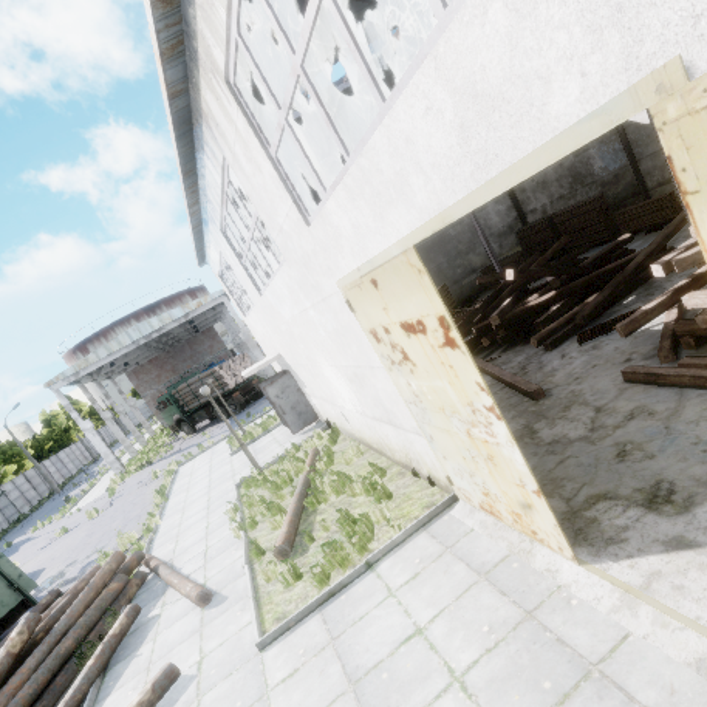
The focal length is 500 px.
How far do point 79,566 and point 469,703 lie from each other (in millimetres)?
18497

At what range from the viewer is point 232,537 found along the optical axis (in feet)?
41.0

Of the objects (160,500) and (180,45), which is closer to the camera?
(180,45)

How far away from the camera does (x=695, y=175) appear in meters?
1.87

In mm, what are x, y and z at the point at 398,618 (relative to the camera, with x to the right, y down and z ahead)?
(592, 3438, 6127)

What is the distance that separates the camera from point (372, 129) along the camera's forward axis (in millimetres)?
4373

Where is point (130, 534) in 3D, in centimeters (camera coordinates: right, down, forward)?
(-764, 637, 1767)

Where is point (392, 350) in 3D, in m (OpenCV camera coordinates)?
(0.56, -0.02, 6.78)

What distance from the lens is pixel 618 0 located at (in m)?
1.99

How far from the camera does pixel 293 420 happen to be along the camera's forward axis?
63.0ft

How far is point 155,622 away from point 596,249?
20692mm

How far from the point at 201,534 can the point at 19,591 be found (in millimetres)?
6483

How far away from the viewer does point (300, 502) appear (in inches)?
450

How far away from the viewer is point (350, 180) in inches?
203

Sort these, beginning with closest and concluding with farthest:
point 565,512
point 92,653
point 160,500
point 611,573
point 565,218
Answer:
point 611,573 < point 565,512 < point 92,653 < point 160,500 < point 565,218

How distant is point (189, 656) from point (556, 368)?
9.06 metres

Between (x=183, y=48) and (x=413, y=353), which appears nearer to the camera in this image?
(x=413, y=353)

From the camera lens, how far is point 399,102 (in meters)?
3.70

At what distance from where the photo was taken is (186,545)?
551 inches

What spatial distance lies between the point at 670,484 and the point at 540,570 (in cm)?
185

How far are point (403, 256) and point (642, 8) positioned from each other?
10.1ft

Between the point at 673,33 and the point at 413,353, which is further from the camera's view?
the point at 413,353

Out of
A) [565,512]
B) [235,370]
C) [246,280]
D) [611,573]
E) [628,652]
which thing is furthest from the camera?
[235,370]
